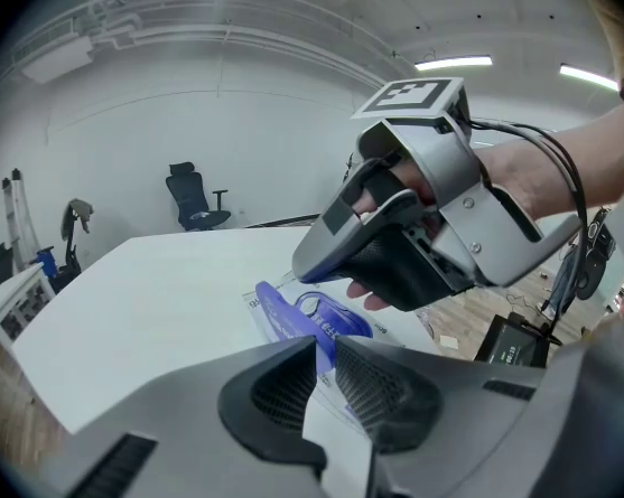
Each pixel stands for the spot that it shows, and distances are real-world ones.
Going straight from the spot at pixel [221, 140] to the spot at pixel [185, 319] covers 262 cm.
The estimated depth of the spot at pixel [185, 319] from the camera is 21 cm.
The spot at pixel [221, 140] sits 199 cm from the camera.
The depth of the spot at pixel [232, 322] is 22 cm.
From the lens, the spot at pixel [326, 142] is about 283 cm away.
